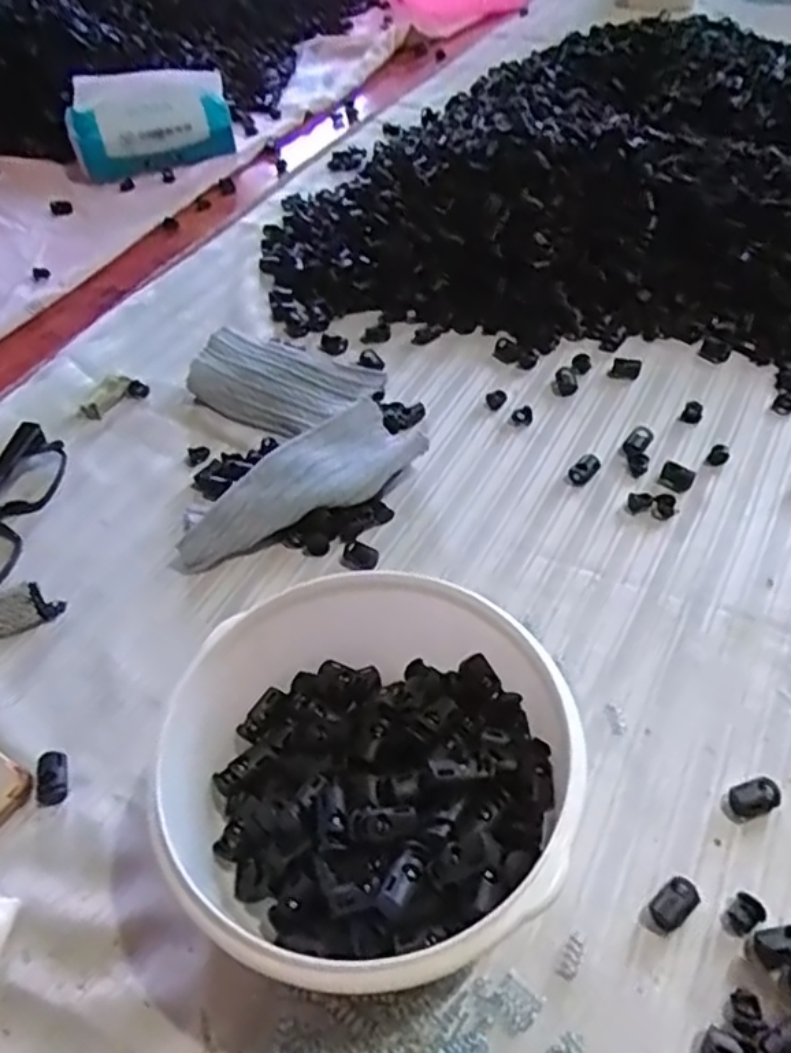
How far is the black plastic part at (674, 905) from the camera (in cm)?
31.7
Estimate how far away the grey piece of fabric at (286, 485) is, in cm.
47.2
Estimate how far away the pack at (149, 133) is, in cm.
80.3
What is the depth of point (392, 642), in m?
0.29
